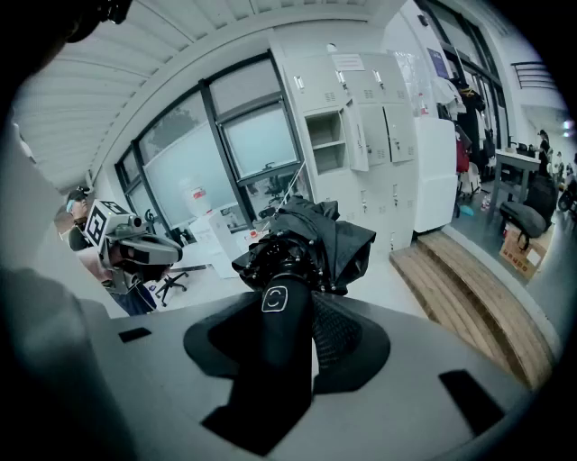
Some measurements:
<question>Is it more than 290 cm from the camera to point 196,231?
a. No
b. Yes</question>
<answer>a</answer>
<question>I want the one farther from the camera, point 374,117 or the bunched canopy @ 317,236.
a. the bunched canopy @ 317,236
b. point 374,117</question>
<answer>b</answer>
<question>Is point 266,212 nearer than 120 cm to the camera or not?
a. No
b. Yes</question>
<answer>a</answer>
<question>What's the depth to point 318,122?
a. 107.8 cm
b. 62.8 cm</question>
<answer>a</answer>
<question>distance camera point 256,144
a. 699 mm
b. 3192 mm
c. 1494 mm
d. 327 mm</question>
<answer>c</answer>
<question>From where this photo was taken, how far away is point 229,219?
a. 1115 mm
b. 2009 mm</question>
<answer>b</answer>
